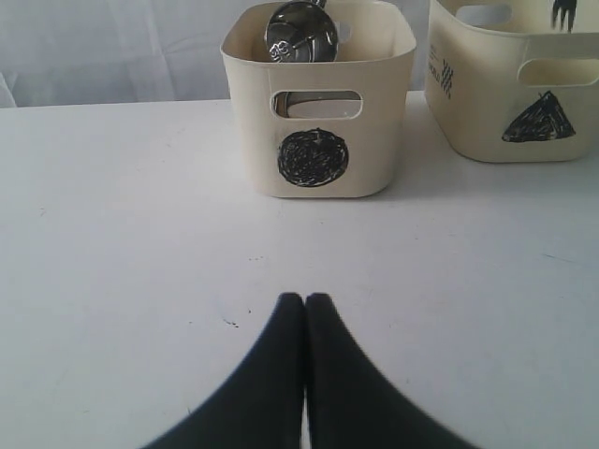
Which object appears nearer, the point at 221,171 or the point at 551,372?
the point at 551,372

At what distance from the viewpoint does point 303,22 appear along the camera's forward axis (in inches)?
18.63

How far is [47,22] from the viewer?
2.339ft

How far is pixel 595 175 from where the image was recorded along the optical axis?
486 millimetres

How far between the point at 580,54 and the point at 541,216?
14.9 centimetres

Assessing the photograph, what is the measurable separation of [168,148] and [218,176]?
4.08 inches

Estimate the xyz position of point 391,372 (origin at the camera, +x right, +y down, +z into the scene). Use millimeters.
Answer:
(60, 109, 299)

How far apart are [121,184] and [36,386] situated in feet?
0.825

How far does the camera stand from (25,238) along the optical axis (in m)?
0.436

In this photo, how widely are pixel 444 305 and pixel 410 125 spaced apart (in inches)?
12.31

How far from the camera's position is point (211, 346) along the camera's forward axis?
1.059ft

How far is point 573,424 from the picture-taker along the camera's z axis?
0.266 m

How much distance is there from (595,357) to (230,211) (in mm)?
318

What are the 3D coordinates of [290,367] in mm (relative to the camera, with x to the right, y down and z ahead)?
(-1, 29, 82)

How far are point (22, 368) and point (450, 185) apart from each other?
0.405 meters

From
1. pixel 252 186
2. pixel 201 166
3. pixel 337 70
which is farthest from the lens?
pixel 201 166

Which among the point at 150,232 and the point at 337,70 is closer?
the point at 337,70

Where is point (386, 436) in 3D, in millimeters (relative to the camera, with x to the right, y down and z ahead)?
(12, 31, 61)

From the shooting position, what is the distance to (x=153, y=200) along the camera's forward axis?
481 mm

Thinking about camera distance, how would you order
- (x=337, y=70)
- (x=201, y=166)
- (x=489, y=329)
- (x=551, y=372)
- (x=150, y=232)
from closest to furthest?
(x=551, y=372)
(x=489, y=329)
(x=337, y=70)
(x=150, y=232)
(x=201, y=166)

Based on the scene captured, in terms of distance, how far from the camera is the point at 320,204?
1.517 feet

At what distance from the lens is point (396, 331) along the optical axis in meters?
0.327

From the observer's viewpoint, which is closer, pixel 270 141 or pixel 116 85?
pixel 270 141
